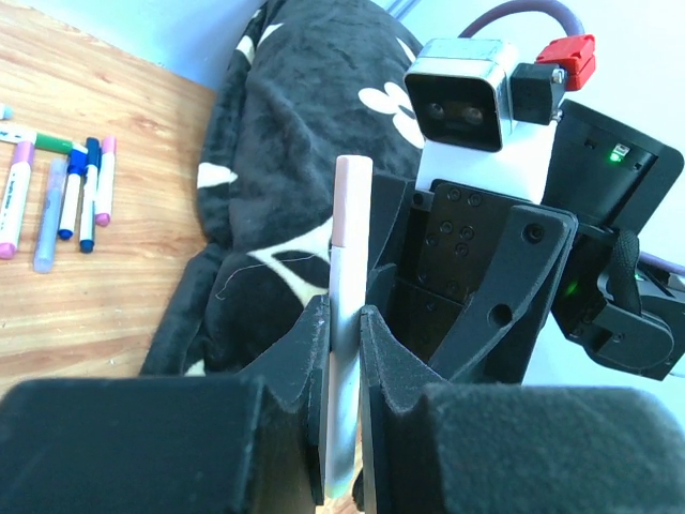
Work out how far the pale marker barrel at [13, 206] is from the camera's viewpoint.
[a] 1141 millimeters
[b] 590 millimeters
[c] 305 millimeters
c
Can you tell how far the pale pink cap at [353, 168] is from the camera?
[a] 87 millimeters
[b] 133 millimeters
b
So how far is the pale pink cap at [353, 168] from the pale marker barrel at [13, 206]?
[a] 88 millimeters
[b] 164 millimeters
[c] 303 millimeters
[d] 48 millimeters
c
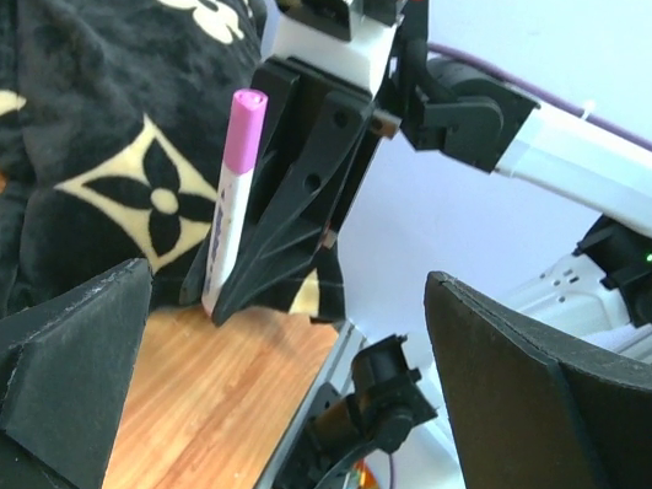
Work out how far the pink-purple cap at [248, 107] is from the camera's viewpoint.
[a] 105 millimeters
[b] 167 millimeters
b
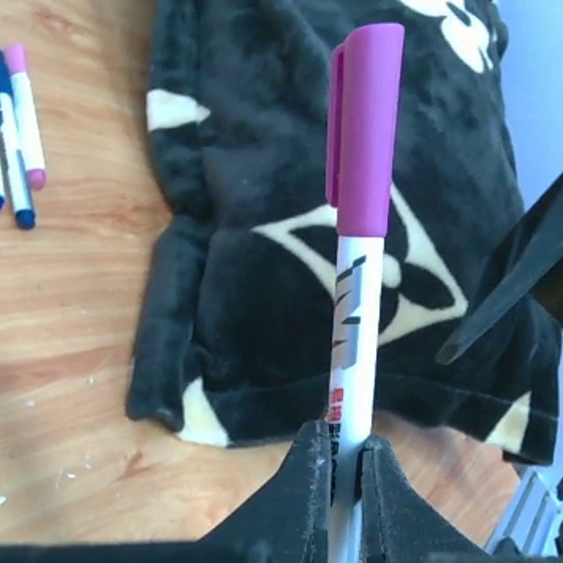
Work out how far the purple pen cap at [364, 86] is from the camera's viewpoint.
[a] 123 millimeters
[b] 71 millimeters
a
